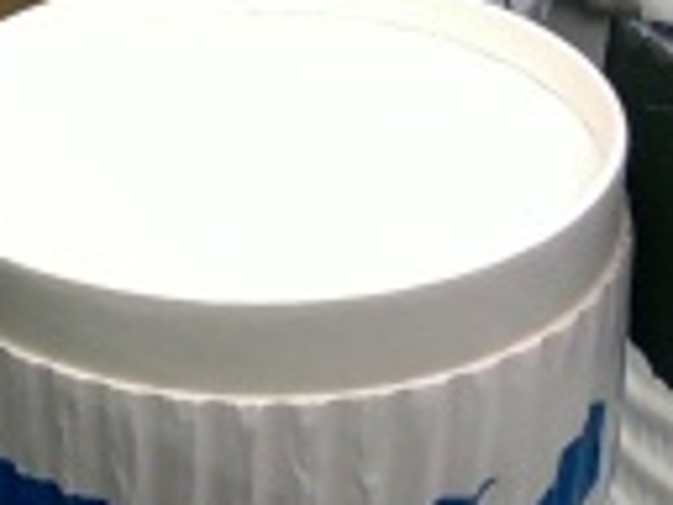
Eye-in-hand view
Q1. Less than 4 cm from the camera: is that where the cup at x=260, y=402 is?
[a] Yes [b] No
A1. b

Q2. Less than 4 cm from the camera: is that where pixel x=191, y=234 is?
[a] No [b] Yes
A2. a

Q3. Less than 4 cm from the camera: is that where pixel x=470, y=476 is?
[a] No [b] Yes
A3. a

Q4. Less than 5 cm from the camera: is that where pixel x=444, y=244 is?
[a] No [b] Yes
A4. a

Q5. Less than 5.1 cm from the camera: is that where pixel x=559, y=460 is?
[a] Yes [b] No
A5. b

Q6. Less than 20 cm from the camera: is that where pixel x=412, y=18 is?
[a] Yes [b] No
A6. a

